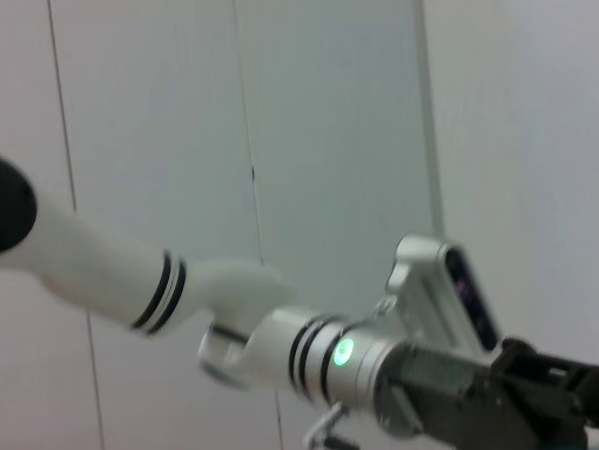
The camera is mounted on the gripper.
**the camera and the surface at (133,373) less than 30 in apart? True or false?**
false

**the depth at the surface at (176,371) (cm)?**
151.0 cm

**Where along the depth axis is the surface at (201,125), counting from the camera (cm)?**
148.0 cm

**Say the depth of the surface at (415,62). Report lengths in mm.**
1451 mm

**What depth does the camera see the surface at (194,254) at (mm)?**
1493 mm

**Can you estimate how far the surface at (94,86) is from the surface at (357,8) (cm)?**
56.1 cm

